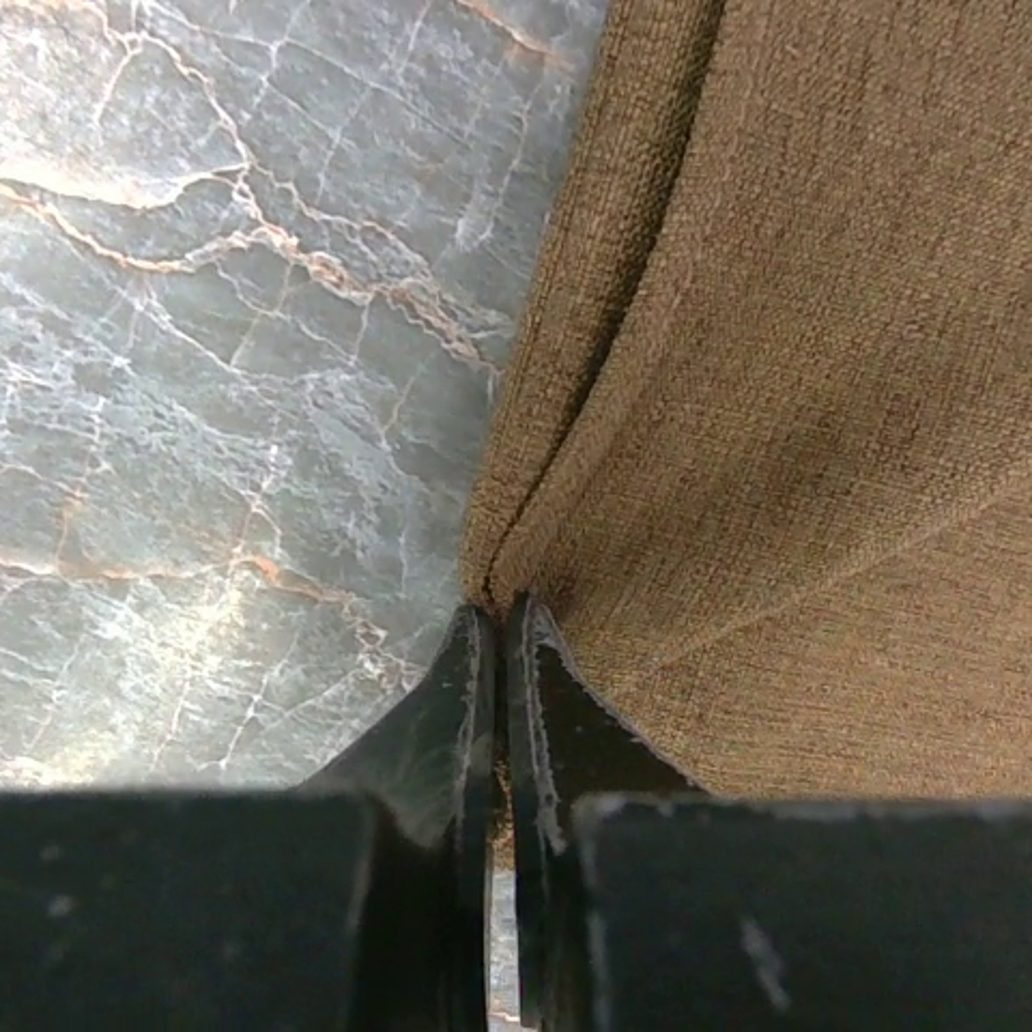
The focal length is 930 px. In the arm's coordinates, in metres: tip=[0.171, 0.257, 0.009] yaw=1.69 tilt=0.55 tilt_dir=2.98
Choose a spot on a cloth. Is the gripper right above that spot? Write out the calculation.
Cloth: at (953, 495)
Where the gripper would land: (502, 614)
Error right in the image ≈ 0.069 m
Error up in the image ≈ 0.021 m
Image right, in the arm's axes = (cos(yaw), sin(yaw)) = (cos(1.69), sin(1.69)) = (-0.119, 0.993)
Image up, in the arm's axes = (-sin(yaw), cos(yaw)) = (-0.993, -0.119)
Move = error right × image right + error up × image up = 0.069 × (-0.119, 0.993) + 0.021 × (-0.993, -0.119) = (-0.029, 0.066) m
Target = tip + move = (0.171, 0.257) + (-0.029, 0.066) = (0.142, 0.323) m
Length of the move = √((-0.029)² + 0.066²) = 0.072 m
Lined up (within 0.02 m)? 0.072 ≥ 0.02, so no
